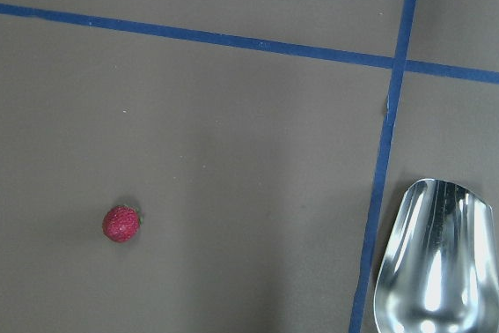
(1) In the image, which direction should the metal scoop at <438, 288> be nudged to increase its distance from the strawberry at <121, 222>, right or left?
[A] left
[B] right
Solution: B
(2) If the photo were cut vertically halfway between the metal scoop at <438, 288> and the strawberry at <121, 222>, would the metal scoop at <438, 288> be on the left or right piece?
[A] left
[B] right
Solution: B
